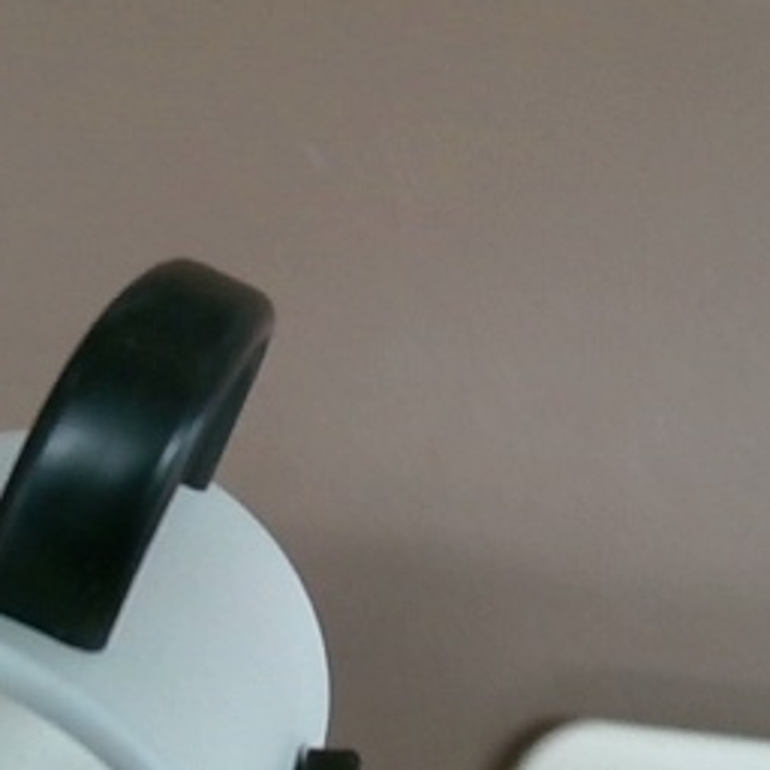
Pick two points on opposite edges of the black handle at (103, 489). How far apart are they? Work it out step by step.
Physical size: about 4.1 cm
Edges: (35, 627), (212, 272)
Apparent size = sqrt((212 - 35)^2 + (627 - 272)^2) = 397 px
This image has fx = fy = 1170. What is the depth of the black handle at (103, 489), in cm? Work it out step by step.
Distance from the camera = focal length * physical size / apparent size = 1170 * 4.1 / 397 = 12.1 cm
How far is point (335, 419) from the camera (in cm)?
43.6
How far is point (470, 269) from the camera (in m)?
0.45
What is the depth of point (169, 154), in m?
0.42
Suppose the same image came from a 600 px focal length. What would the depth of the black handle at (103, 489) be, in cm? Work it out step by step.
Distance from the camera = focal length * physical size / apparent size = 600 * 4.1 / 397 = 6.2 cm
